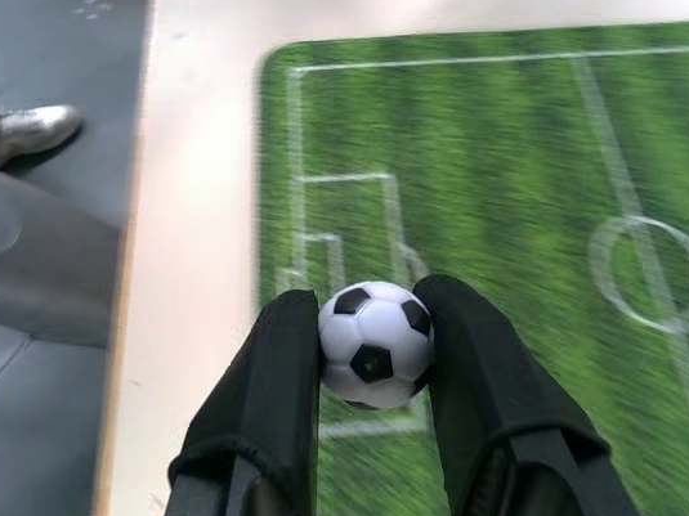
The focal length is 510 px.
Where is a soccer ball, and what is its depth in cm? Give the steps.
Location: (375, 326)
Endpoints: (376, 282), (376, 407)
Size in pixels = 407 - 282 = 125 px
Real size ~ 2.1 cm
Distance from the camera = focal length * real size / size in pixels = 510 * 2.1 / 125 = 8.6 cm
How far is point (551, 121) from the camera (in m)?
0.179
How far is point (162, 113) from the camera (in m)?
0.192
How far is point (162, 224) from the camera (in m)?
0.173
